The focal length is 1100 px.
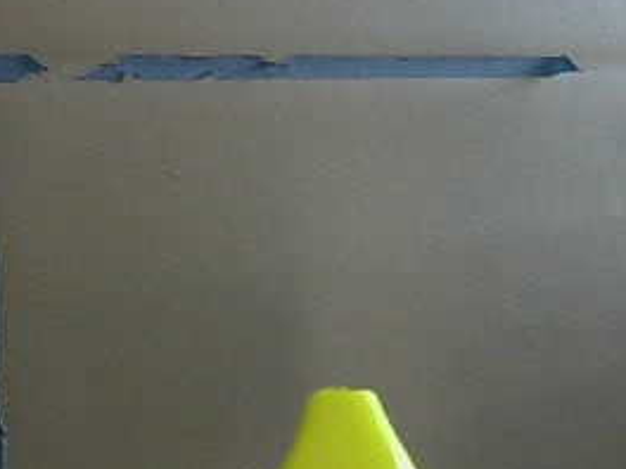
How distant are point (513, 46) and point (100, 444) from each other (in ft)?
0.919

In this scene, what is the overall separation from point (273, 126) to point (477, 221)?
12.6cm

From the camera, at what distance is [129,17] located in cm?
41.0

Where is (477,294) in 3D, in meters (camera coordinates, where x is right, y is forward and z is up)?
(0.078, 0.527, -0.029)

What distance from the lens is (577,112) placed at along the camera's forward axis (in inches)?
22.49

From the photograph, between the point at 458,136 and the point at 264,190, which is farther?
the point at 458,136

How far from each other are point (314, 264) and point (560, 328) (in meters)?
0.163

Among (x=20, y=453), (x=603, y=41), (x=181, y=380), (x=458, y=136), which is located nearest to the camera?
(x=20, y=453)

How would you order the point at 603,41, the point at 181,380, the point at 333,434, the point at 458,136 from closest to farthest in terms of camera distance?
the point at 333,434 < the point at 181,380 < the point at 458,136 < the point at 603,41

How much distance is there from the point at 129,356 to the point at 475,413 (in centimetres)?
19.0

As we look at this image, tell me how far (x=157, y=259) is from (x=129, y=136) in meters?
0.048

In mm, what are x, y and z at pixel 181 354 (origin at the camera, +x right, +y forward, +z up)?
(-51, 425, -46)

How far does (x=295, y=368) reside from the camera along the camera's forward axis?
45.9cm

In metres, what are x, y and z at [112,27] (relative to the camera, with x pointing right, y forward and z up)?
(-0.074, 0.405, 0.077)

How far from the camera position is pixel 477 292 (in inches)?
20.76

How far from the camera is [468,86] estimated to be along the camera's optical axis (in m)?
0.522

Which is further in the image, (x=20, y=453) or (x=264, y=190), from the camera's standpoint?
(x=264, y=190)

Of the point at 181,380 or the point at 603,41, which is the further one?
the point at 603,41

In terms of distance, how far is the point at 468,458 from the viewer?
1.716ft

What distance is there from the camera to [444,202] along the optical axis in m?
0.512

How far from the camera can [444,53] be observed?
51.2 cm

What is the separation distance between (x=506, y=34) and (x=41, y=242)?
0.261 meters

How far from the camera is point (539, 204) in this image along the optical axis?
1.815 ft
